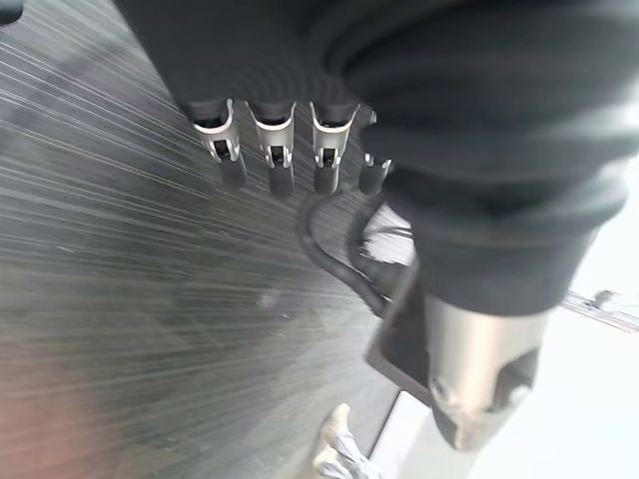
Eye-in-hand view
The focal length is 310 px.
Camera-to-point (214, 140) range?
(A) 12.7 cm
(B) 24.3 cm
=> A
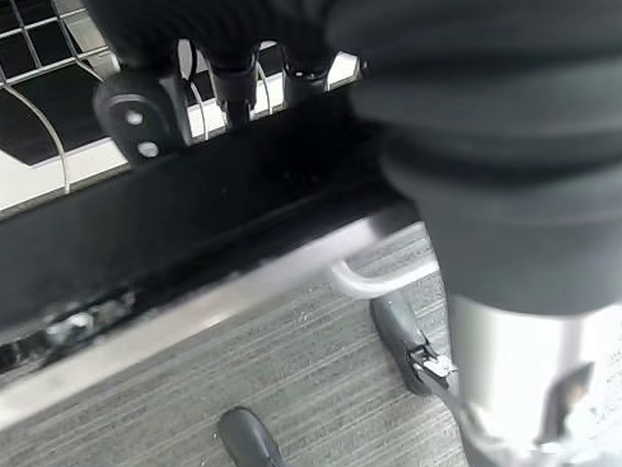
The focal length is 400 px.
Camera-to-point (584, 322) range?
(A) 1.6 cm
(B) 3.3 cm
(C) 6.5 cm
=> C
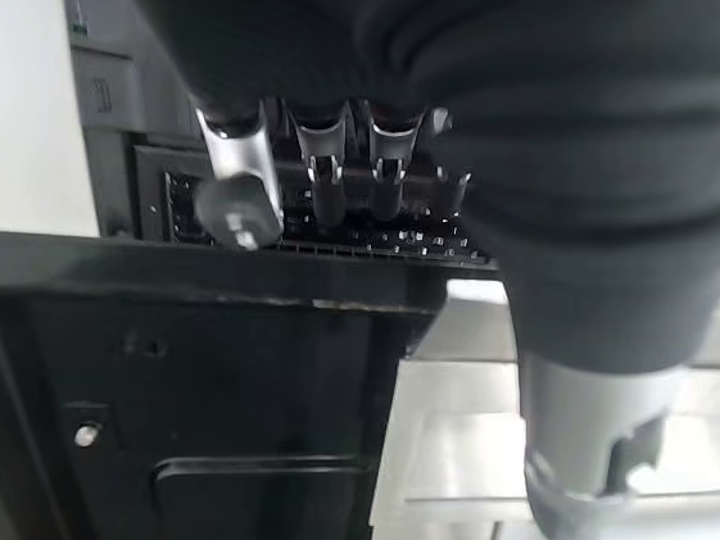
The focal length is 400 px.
Camera-to-point (394, 50) range?
(A) 6.1 cm
(B) 13.1 cm
=> A
